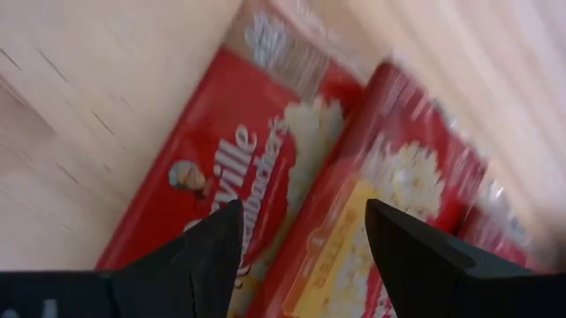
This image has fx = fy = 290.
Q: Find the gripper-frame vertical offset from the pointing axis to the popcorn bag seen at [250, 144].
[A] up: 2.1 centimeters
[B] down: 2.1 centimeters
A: A
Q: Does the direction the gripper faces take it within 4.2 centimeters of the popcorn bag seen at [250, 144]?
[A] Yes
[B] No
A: A
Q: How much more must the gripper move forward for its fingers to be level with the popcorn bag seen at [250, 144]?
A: 1.6 centimeters
